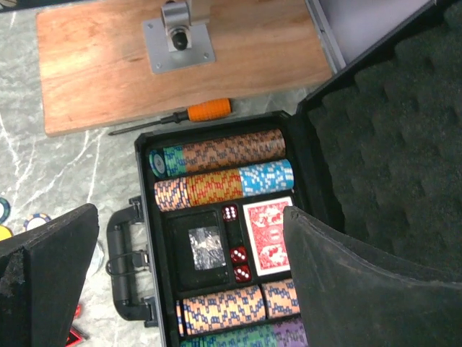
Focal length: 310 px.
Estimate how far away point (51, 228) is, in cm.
10.7
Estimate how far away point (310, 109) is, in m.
0.406
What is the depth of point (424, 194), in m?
0.285
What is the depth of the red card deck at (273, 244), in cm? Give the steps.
True size ≈ 9.1 cm
Opposite edges: (266, 201), (279, 272)
Size in pixels = √((279 - 266)² + (272 - 201)²) = 72 px
Depth = focal length × true size / size in pixels = 310 × 9.1 / 72 = 39.2 cm
